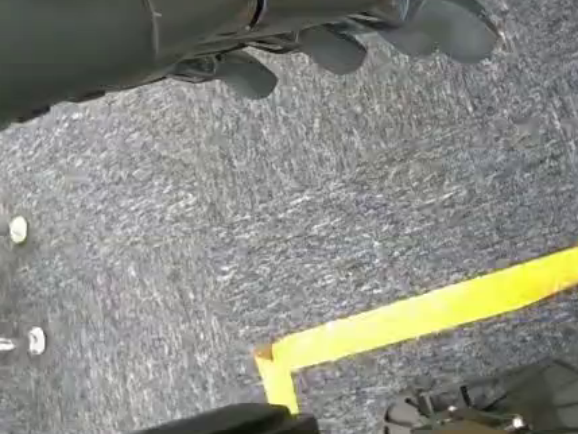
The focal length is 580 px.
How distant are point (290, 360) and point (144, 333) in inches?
10.01

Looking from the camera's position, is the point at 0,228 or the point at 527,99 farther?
the point at 0,228

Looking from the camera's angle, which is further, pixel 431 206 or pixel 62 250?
pixel 62 250

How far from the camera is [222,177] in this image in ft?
2.589

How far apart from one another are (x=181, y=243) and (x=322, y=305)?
0.802 feet

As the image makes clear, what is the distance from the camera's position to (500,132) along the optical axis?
577 millimetres

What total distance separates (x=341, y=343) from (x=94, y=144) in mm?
533

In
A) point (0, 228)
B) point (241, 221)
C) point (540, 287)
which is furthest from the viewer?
point (0, 228)

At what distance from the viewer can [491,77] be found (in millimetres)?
586

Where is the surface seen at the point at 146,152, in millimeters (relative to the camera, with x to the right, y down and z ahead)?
(-211, -96, 879)

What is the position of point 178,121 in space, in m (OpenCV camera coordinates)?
(-0.158, -0.138, 0.844)

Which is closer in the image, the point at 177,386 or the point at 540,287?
the point at 540,287

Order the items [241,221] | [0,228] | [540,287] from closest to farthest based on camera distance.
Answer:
[540,287], [241,221], [0,228]

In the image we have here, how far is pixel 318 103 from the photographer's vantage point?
0.710 metres

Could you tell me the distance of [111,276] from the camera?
90.2 cm

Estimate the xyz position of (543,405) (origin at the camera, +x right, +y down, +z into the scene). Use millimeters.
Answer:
(237, 175, 525)

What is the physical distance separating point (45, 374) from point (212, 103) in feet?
1.729

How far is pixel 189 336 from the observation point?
801 mm

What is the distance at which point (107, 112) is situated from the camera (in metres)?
0.938

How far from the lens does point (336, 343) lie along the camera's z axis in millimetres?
671

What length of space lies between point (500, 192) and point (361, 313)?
8.09 inches

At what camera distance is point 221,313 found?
773 millimetres

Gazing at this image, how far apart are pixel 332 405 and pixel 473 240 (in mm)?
252
